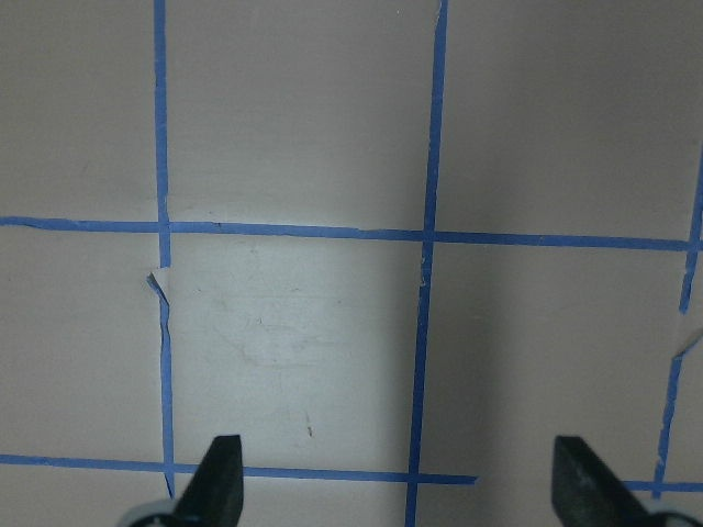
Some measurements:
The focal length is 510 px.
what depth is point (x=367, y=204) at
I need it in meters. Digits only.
0.455
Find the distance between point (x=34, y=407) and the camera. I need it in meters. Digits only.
0.489
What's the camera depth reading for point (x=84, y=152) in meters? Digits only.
0.450
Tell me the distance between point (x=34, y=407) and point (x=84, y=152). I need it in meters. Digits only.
0.252
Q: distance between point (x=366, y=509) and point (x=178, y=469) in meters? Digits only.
0.189
